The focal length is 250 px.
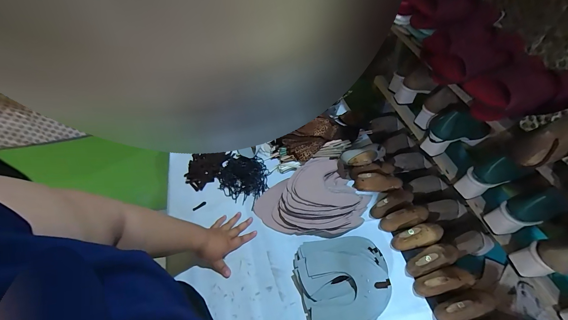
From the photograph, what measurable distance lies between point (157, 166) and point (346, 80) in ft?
3.540

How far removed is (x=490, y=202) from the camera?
59.0cm

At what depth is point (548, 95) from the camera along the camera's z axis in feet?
1.472

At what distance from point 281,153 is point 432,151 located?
436 millimetres

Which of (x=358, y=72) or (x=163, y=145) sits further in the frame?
(x=163, y=145)

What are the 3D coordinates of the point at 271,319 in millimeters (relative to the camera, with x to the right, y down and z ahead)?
(-28, 355, 557)

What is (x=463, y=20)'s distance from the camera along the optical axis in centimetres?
57.8

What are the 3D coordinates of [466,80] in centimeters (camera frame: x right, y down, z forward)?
(36.0, -15.7, 49.4)

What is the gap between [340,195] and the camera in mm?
704

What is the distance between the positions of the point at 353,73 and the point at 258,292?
76.6 centimetres

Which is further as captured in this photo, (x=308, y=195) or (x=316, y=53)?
(x=316, y=53)

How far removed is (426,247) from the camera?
62.4 centimetres

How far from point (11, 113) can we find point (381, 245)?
1.329 metres

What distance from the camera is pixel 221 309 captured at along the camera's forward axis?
0.570 metres

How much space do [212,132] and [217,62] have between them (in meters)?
0.297

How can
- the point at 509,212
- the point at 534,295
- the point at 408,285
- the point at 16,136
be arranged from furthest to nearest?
the point at 16,136, the point at 534,295, the point at 408,285, the point at 509,212

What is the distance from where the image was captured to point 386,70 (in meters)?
1.102

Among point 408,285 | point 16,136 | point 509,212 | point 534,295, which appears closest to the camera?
point 509,212

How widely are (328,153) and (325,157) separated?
29mm

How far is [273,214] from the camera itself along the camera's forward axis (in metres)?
0.711

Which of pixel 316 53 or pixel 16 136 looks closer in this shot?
pixel 316 53

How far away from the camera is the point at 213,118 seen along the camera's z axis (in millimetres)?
952

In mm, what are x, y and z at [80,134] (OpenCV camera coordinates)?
(-825, -105, 1015)
